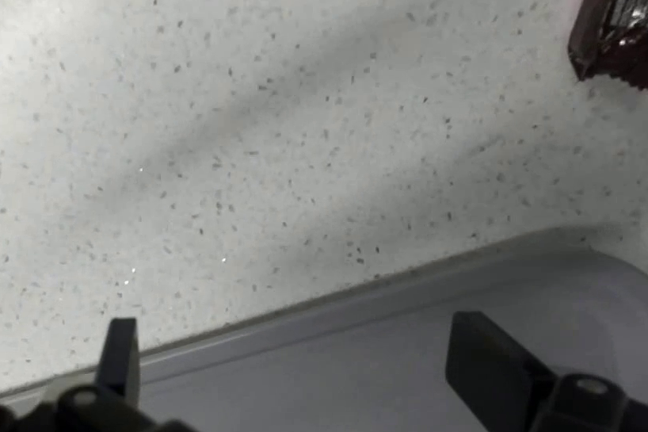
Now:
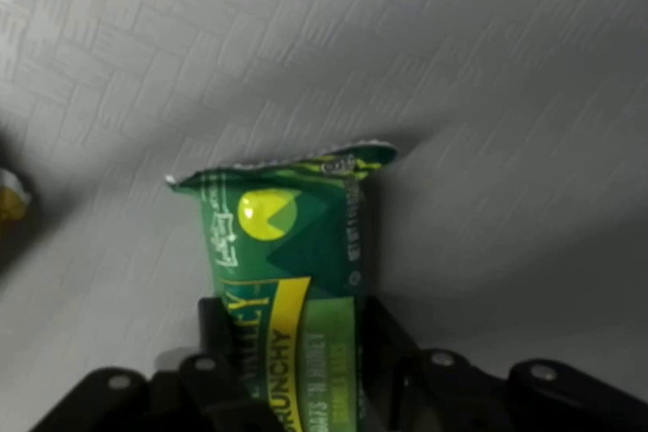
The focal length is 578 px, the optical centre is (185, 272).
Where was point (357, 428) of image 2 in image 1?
out of view
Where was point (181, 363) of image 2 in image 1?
on the gripper
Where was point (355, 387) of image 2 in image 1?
out of view
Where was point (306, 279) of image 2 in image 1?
out of view
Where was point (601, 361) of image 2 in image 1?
out of view
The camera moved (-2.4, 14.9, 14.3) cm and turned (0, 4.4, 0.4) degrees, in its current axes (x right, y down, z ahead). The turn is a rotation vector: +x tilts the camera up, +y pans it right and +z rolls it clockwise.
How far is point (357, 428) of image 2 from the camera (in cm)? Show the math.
Match in image 1: out of view, so can't triangulate
Depth ≈ 16.1 cm
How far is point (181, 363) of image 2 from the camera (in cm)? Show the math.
Match in image 1: it moves with the camera, so can't triangulate
Depth ≈ 12.9 cm
